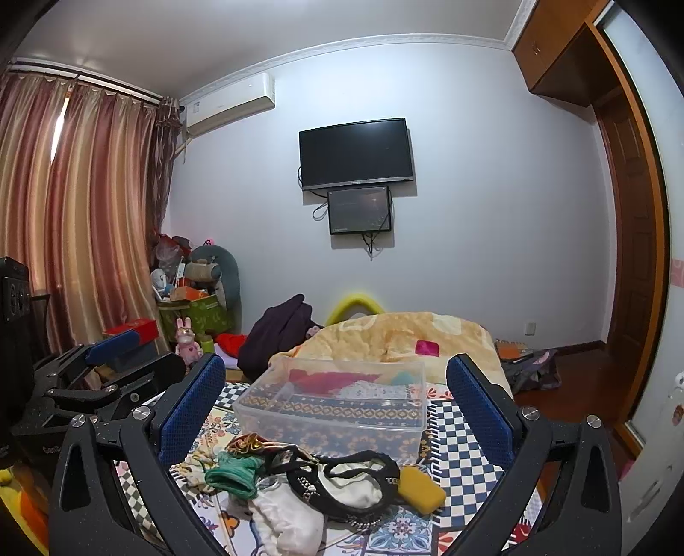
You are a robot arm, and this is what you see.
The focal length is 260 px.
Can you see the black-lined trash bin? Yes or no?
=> no
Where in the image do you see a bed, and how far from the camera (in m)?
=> (462, 462), 0.26 metres
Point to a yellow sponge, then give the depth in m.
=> (421, 490), 0.21 metres
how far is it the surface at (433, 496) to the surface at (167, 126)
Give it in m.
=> about 2.80 metres
